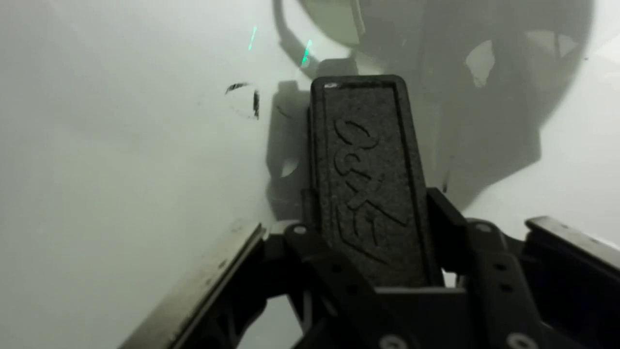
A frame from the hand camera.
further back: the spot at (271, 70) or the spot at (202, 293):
The spot at (271, 70)
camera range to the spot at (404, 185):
15.4 cm
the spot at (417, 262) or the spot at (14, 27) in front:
The spot at (417, 262)
